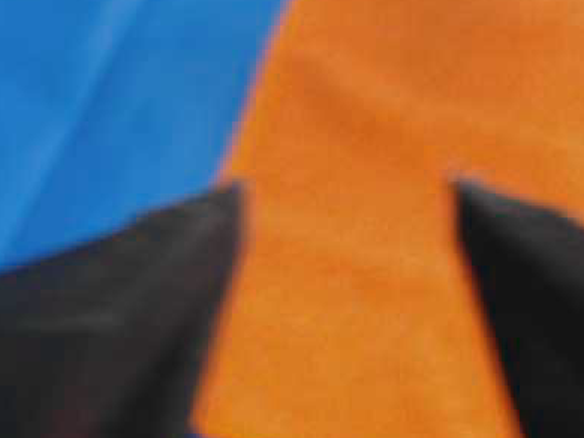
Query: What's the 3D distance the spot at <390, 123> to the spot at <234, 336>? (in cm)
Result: 10.5cm
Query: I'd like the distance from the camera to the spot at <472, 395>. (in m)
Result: 0.304m
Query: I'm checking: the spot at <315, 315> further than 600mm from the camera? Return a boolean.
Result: false
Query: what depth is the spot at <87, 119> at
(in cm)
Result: 34.7cm
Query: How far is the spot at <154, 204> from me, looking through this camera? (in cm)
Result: 33.0cm
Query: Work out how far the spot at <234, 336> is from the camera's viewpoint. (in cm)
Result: 30.8cm
